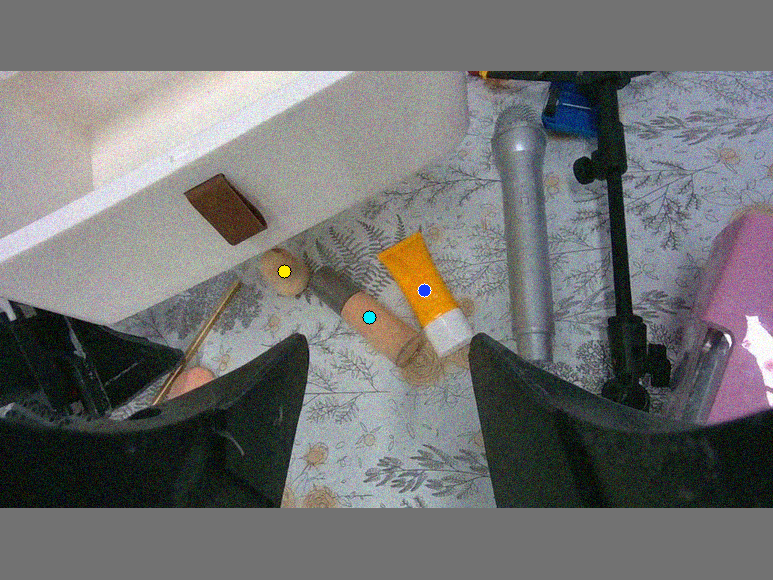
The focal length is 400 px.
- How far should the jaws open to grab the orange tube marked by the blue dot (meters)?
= 0.035
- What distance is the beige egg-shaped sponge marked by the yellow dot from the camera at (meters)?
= 0.357
